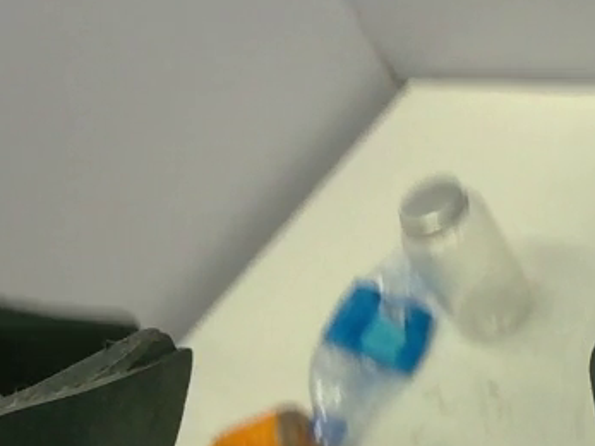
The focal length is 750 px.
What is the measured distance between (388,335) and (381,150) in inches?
13.21

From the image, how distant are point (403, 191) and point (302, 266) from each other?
0.139 m

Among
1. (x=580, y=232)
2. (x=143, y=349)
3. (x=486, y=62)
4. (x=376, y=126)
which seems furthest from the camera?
(x=376, y=126)

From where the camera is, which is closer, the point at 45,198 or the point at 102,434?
the point at 102,434

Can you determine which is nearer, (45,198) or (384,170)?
(45,198)

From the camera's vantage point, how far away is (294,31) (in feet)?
3.002

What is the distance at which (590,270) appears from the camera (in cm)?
58.7

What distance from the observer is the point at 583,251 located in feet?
1.984

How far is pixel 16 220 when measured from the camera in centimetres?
77.4

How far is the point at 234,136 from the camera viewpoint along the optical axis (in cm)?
89.4

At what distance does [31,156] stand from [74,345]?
0.459 meters

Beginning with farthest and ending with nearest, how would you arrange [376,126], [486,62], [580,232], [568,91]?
[376,126]
[486,62]
[568,91]
[580,232]

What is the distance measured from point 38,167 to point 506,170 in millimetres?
466

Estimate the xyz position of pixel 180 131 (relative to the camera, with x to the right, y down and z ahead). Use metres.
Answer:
(-0.125, -0.101, 0.856)

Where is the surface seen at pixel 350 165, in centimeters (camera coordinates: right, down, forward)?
(6.9, -7.0, 92.4)

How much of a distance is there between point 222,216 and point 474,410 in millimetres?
436

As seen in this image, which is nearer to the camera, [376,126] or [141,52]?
[141,52]

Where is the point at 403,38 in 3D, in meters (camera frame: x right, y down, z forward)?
(0.135, -0.230, 0.931)

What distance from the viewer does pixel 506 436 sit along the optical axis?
0.520 meters

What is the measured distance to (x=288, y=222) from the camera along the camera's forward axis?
909 mm

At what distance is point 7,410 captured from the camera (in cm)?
10.2

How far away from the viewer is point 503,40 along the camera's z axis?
0.813 metres

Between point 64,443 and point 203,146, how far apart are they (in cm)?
78.4
